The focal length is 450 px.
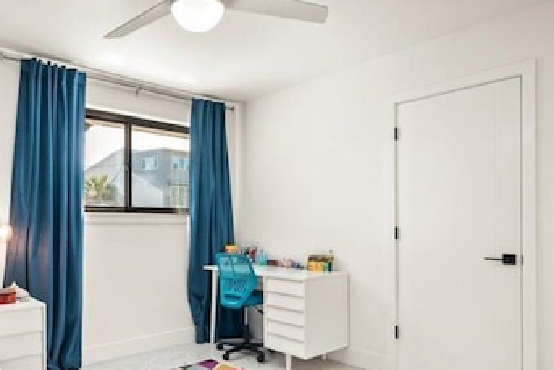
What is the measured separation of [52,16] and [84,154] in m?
1.16

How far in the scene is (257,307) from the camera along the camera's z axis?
423 cm

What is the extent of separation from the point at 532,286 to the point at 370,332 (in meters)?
1.19

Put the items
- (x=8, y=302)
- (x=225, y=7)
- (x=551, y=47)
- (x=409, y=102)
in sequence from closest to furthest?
(x=225, y=7) → (x=8, y=302) → (x=551, y=47) → (x=409, y=102)

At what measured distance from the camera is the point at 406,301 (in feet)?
11.7

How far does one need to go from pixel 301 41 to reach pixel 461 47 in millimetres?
1079

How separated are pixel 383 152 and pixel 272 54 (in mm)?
1161

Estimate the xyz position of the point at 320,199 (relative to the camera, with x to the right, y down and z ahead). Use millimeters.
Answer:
(352, 143, 4115)

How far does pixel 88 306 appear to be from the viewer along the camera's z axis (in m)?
3.45

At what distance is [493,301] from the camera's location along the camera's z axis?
3173 mm

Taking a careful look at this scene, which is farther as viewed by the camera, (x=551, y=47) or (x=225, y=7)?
(x=551, y=47)

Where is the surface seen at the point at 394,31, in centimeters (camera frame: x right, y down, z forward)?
(76, -103, 333)

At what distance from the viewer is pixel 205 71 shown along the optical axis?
3804 millimetres

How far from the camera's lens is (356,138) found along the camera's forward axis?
12.9 ft

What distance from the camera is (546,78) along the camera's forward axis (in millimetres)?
3097

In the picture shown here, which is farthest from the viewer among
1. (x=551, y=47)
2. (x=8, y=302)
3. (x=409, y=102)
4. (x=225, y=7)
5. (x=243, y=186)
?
(x=243, y=186)

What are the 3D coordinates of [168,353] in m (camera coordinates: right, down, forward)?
(-0.98, 1.51, 3.80)

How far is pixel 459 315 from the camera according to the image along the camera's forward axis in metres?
3.31

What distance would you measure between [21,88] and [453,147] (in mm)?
3148

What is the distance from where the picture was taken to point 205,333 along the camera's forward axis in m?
4.24

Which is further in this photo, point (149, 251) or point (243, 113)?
point (243, 113)

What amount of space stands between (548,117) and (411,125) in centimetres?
83

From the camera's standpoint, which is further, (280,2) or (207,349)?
(207,349)
